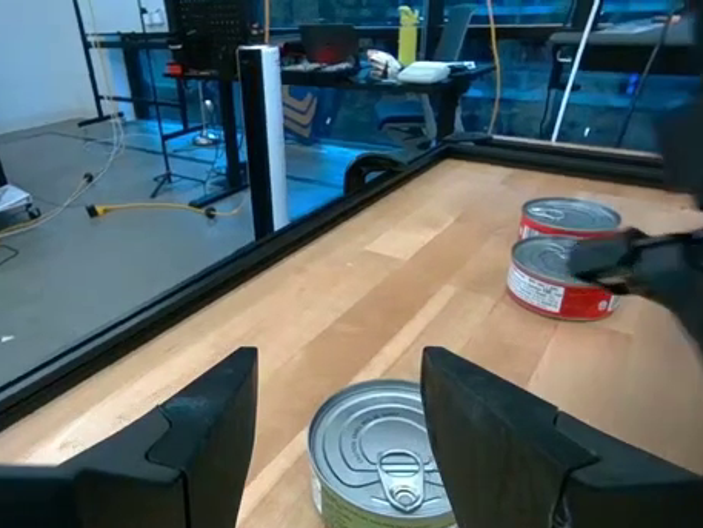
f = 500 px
Would the test x < width / 2 evaluate to true for the red-labelled tin at 545,287?
(A) yes
(B) no
B
Does dragging the red-labelled tin at 545,287 rightward take it away from the middle of the image?
(A) yes
(B) no
A
